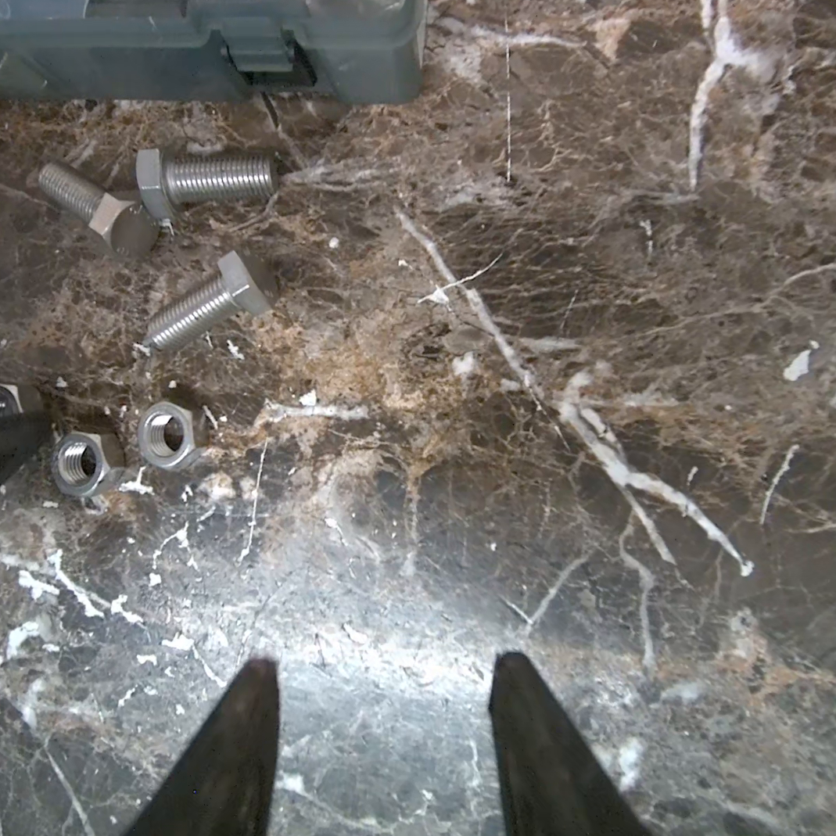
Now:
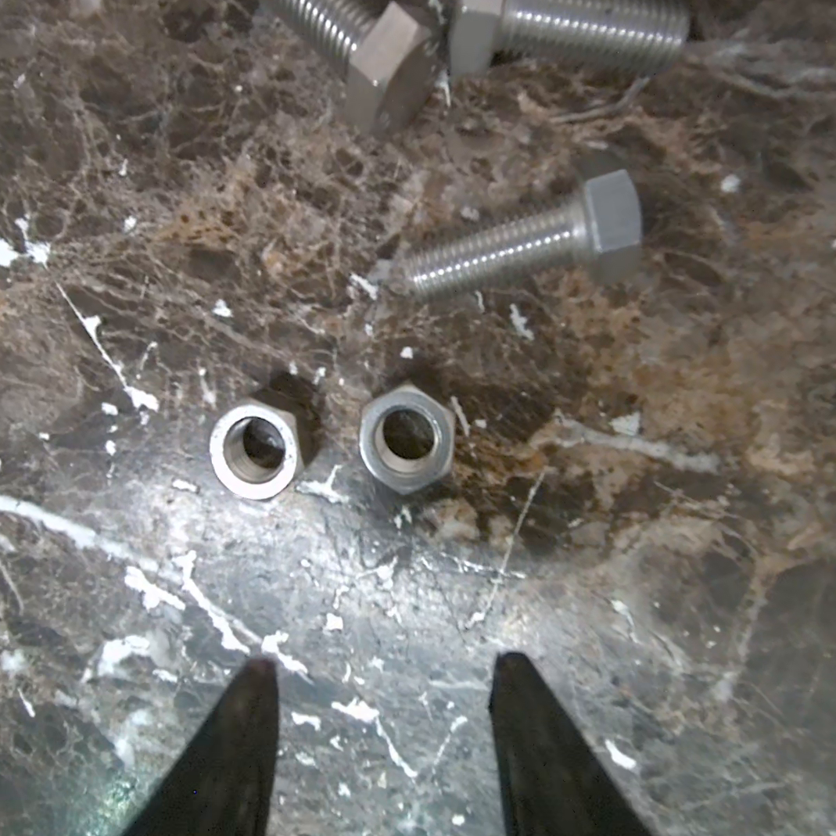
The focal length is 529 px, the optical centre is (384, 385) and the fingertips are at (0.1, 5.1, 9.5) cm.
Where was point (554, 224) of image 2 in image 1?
[216, 289]
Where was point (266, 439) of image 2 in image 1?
[91, 460]
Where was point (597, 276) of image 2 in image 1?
[264, 312]
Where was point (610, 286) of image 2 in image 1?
[281, 316]
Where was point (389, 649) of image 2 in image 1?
[193, 590]
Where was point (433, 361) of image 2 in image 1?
[188, 386]
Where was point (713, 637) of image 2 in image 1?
[394, 530]
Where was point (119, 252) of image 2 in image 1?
out of view
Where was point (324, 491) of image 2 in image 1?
[136, 487]
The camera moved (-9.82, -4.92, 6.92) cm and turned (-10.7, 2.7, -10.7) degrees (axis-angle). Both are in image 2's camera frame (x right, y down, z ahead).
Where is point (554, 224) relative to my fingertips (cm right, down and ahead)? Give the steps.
In image 1: (216, 289)
Lens distortion: small
Without the rotation = (216, 289) rotated by (10.7, -2.7, 10.7) degrees = (209, 145)
Parallax in x = 209 - 554 = -345 px
Pixels from centre = 209 - 384 = -175 px
Depth = (focal length × move right - pixels from centre × move ahead) / parallax = (529 × (-9.82) - (-175) × 6.92) / (-345) = (-5194.78 - (-1211)) / (-345) = -3983.78 / (-345) = 11.5 cm
Right of the camera ≈ 3.7 cm
Down from the camera ≈ -3.3 cm
From the fingertips = (right, down, depth) - fingertips = (3.7, -3.3, 11.5) - (0.1, 5.1, 9.5) = (3.6, -8.4, 2.0) cm
Is that point where the fingertips would close? no
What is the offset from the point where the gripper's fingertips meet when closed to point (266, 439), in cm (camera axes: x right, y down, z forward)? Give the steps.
In image 1: (91, 460)
Lens distortion: small
Without the rotation = (91, 460) rotated by (10.7, -2.7, 10.7) degrees = (58, 302)
Parallax in x = 58 - 266 = -208 px
Pixels from centre = 58 - 384 = -326 px
Depth = (focal length × move right - pixels from centre × move ahead) / parallax = (529 × (-9.82) - (-326) × 6.92) / (-208) = (-5194.78 - (-2255.92)) / (-208) = -2938.86 / (-208) = 14.1 cm
Right of the camera = (x - centre x) × depth / focal length = (266 - 384) × 14.1 / 529 = -3.1 cm
Down from the camera = (y - centre y) × depth / focal length = (439 - 385) × 14.1 / 529 = 1.4 cm
From the fingertips = (right, down, depth) - fingertips = (-3.1, 1.4, 14.1) - (0.1, 5.1, 9.5) = (-3.2, -3.7, 4.6) cm
Is that point where the fingertips would close? no
